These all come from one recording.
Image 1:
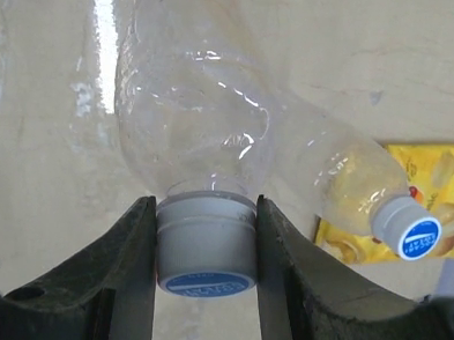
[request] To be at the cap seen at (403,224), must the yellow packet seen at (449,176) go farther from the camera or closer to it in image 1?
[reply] closer
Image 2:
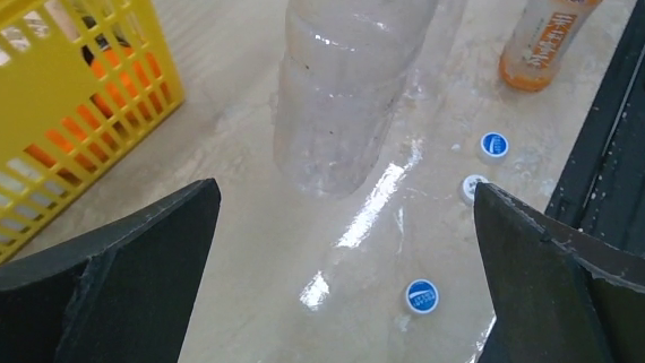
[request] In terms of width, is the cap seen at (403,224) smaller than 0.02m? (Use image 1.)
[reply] No
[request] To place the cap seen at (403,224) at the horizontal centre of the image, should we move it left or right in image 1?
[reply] left
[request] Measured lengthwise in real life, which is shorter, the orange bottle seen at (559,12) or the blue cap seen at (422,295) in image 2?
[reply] blue cap
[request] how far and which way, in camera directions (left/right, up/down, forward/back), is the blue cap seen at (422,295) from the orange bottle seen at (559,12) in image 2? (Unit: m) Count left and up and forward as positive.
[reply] [0.126, -0.252, -0.011]
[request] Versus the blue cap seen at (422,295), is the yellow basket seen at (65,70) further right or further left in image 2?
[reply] left
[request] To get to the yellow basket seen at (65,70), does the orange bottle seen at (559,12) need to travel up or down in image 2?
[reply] down
